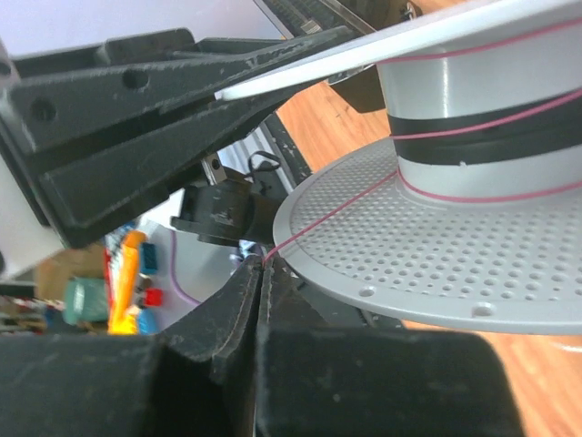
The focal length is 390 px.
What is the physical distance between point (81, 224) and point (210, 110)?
6.2 centimetres

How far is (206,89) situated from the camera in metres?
0.142

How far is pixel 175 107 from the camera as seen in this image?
0.142 metres

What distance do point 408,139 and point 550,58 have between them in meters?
0.050

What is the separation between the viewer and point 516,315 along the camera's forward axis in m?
0.090

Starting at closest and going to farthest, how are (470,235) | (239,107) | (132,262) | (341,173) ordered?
(470,235)
(239,107)
(341,173)
(132,262)

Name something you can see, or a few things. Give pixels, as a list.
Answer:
- hair-thin pink cable [331,211]

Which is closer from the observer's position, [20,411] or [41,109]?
[20,411]

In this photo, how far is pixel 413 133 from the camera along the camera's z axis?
14.6 cm

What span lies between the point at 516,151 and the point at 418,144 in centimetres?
3.3

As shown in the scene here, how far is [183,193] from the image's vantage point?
17.02 inches

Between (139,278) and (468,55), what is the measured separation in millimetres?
818

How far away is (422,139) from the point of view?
0.143 metres

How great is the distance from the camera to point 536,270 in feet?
0.329

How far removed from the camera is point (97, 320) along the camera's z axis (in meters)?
2.752

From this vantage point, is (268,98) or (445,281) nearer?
(445,281)

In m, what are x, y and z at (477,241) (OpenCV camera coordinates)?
(0.056, 0.007, 0.119)

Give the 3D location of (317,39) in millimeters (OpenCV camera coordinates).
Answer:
(10, -66, 145)
